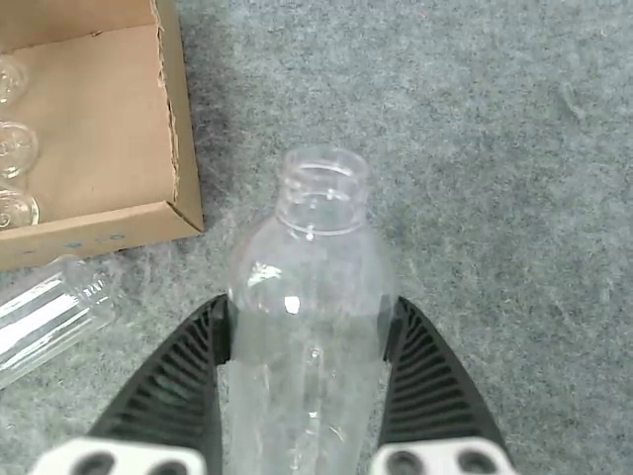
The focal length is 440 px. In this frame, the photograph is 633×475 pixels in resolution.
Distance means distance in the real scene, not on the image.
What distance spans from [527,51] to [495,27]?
0.024 metres

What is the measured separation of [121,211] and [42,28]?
0.523 ft

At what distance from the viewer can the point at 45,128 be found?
270 mm

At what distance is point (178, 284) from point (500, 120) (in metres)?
0.203

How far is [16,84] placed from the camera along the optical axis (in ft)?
0.903

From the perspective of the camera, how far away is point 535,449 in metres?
0.217

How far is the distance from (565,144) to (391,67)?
10.6 cm

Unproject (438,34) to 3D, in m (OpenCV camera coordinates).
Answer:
(0.067, -0.121, 0.264)

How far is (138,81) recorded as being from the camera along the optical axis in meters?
0.273

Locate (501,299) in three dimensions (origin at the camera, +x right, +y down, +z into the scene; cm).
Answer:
(9.2, 3.2, 23.2)

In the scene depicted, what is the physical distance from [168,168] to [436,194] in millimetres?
154

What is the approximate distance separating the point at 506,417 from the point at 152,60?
28.4cm

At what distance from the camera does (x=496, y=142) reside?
0.816 feet

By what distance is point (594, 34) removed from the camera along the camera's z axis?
0.257m

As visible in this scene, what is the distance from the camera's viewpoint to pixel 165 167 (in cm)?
25.9

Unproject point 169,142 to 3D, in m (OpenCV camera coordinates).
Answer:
(-0.092, -0.056, 0.263)

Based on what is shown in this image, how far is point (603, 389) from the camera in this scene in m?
0.220

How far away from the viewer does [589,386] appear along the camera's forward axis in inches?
8.69
